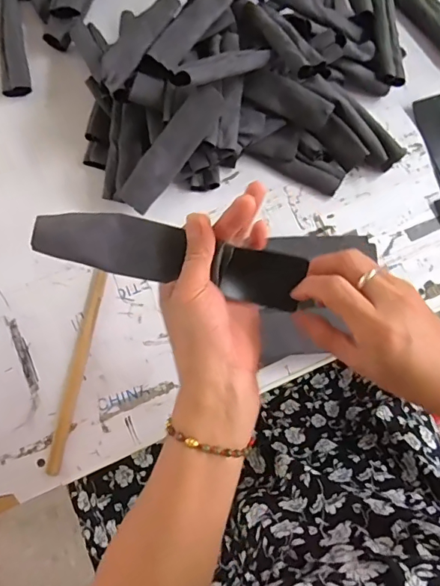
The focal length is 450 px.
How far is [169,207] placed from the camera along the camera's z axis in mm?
539

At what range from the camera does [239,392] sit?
0.316 meters

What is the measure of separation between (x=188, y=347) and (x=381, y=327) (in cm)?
12.8

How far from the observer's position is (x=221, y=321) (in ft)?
1.036

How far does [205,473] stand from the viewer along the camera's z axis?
30.8 centimetres

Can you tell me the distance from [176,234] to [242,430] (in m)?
0.151

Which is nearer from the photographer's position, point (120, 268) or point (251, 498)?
point (120, 268)

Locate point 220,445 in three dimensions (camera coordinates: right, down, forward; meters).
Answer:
(0.000, 0.105, 0.310)

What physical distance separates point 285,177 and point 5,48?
0.381 metres

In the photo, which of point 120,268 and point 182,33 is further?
point 182,33

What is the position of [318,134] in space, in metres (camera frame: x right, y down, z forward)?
(0.116, -0.187, 0.527)

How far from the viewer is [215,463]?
311 millimetres

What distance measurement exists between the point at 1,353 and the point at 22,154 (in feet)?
0.804

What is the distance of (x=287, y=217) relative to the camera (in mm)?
535

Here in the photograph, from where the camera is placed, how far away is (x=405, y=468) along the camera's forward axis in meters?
0.569

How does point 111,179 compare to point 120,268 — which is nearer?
point 120,268

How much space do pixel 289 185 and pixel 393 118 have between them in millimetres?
174

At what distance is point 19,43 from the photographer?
554 mm

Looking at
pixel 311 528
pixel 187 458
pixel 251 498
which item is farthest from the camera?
pixel 251 498

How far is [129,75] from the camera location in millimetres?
483

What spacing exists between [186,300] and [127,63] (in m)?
0.316

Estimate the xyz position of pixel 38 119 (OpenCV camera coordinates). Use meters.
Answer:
(-0.224, -0.215, 0.555)

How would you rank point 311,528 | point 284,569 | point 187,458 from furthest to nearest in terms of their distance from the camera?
point 311,528, point 284,569, point 187,458
